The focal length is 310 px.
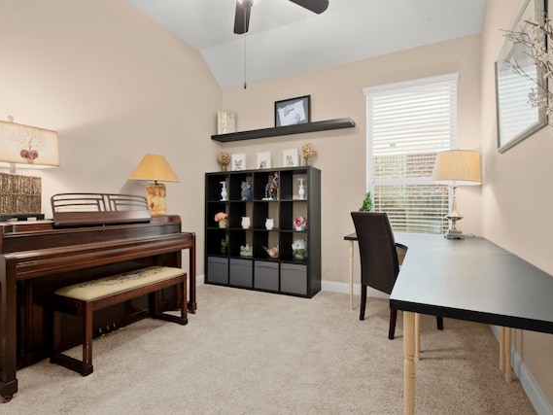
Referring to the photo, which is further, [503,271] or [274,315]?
[274,315]

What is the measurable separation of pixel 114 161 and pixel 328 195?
229cm

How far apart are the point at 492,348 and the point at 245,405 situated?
177 cm

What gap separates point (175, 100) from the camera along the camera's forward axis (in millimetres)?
3587

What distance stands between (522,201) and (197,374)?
6.97ft

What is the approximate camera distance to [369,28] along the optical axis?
3.21 meters

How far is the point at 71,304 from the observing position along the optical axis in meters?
1.94

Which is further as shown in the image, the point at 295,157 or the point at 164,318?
the point at 295,157

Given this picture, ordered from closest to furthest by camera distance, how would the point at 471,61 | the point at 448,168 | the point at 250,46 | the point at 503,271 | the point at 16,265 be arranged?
the point at 503,271
the point at 16,265
the point at 448,168
the point at 471,61
the point at 250,46

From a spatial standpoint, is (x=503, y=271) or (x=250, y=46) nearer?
(x=503, y=271)

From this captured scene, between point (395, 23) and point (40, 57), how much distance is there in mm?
3176

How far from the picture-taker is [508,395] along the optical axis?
162 cm

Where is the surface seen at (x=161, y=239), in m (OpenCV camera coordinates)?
(-0.94, 0.26, 2.52)

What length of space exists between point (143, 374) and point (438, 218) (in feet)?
9.61

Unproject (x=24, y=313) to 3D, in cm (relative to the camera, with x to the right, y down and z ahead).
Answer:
(-160, 67, 195)

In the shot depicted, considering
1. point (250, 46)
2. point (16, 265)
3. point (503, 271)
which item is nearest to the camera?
point (503, 271)

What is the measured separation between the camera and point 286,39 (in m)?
3.54

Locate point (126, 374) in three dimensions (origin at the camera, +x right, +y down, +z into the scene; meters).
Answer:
(-0.90, 1.00, 1.84)

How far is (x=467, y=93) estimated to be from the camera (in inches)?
118

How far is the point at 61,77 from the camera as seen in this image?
250cm

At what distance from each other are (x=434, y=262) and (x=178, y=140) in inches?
120

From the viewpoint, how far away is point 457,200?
3046 mm

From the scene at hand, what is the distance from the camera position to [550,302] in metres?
0.96
